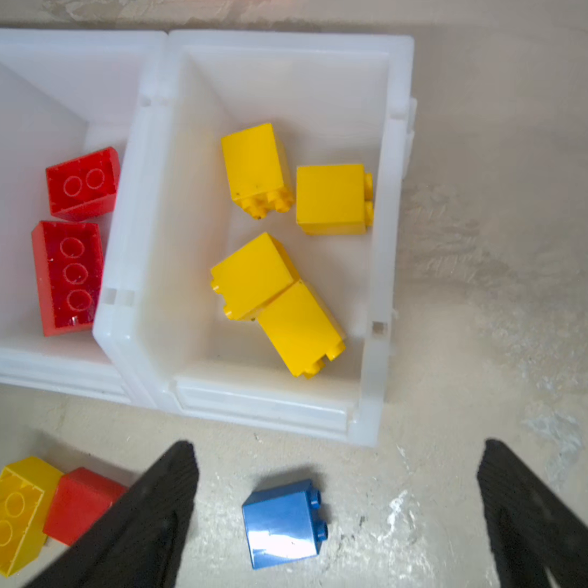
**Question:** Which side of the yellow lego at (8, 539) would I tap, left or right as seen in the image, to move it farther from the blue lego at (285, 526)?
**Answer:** right

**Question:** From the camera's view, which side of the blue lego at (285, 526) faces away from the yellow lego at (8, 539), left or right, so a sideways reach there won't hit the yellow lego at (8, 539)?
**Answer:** right

